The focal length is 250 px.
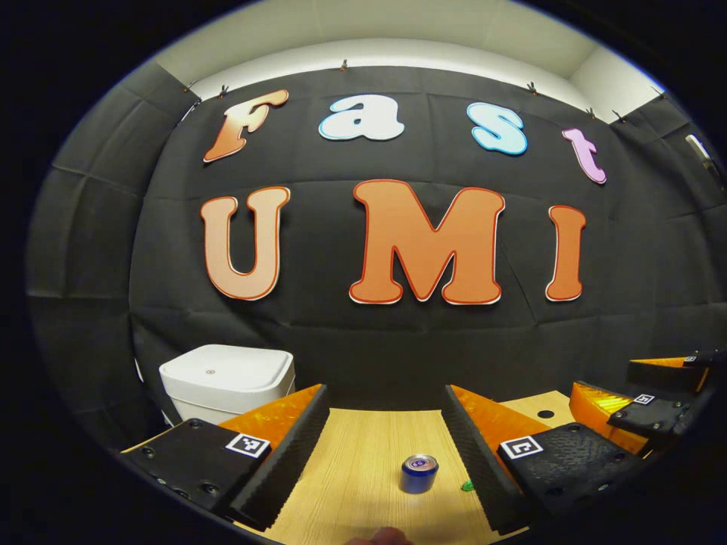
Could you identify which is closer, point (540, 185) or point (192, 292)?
point (540, 185)

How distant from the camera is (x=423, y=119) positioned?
534mm

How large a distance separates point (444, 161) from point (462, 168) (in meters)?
0.049

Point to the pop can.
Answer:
(419, 474)

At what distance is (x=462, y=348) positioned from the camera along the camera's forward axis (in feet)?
1.750

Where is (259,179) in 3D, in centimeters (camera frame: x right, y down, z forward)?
(-29.9, -29.8, 59.4)

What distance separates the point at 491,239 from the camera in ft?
1.619

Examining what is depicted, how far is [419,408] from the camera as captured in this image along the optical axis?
0.561m

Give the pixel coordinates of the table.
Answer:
(356, 468)

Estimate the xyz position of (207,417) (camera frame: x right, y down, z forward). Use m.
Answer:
(-0.254, 0.253, 0.255)

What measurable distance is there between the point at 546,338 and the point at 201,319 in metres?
0.977

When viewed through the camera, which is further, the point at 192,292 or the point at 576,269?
the point at 192,292

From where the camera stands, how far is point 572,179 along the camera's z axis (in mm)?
467

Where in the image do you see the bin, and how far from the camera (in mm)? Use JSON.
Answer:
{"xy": [227, 381], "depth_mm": 283}

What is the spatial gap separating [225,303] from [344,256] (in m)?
0.373

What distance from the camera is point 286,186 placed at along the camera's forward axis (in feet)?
1.894

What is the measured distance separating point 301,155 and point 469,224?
0.486m

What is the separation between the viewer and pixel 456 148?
515 mm

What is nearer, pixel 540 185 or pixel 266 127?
pixel 540 185

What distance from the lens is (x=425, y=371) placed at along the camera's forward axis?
54.7 cm
